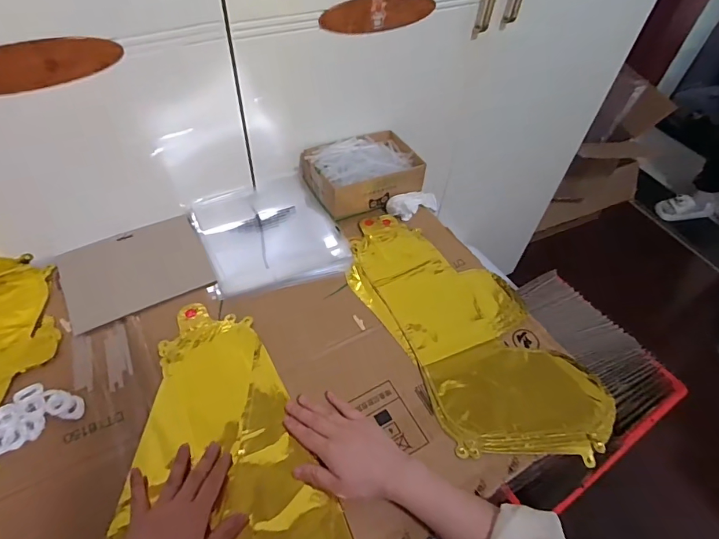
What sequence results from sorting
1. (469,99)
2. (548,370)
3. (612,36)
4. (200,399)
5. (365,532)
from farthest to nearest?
(469,99) > (612,36) > (548,370) > (200,399) > (365,532)

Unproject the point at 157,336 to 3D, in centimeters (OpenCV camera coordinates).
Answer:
(-27.4, 9.1, 57.9)

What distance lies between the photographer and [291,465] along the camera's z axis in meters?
0.492

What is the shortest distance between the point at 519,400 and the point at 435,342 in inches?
5.11

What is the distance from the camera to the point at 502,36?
114.1 cm

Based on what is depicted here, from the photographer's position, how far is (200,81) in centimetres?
67.5

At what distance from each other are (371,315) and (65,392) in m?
0.400

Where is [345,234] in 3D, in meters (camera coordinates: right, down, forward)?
(-0.025, -0.059, 0.726)

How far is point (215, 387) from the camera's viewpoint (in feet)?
1.775

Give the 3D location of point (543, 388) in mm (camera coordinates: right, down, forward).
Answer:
(246, 160, 572)

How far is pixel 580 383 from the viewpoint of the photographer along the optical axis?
58.9cm

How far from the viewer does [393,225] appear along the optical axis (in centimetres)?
73.6

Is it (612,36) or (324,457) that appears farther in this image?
(612,36)

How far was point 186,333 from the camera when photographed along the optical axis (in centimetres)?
58.6

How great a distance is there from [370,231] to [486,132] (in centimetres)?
82.7

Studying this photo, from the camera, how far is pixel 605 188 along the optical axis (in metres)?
1.818

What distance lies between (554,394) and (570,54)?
93.2cm

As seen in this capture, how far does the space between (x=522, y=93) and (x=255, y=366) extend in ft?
3.615

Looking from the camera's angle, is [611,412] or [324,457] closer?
[324,457]

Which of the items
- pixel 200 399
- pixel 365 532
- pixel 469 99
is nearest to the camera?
pixel 365 532

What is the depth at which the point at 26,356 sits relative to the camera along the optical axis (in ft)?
1.816

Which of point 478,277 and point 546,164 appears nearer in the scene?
point 478,277

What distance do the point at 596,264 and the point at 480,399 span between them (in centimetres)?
168.3
